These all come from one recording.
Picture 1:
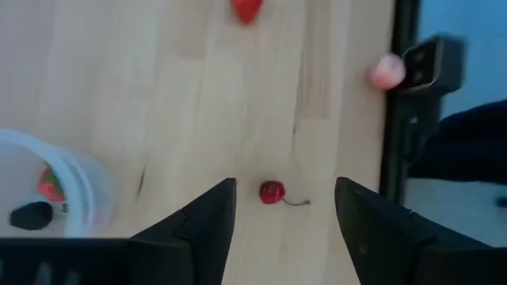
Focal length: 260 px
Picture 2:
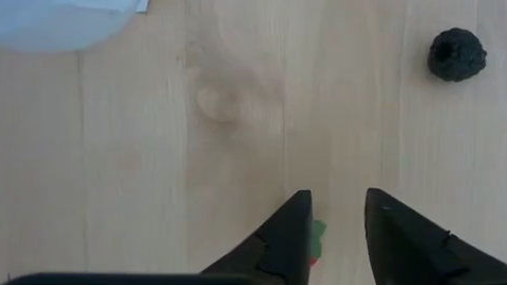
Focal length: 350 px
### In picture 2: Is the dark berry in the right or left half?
Right

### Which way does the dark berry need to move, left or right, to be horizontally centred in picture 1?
Right

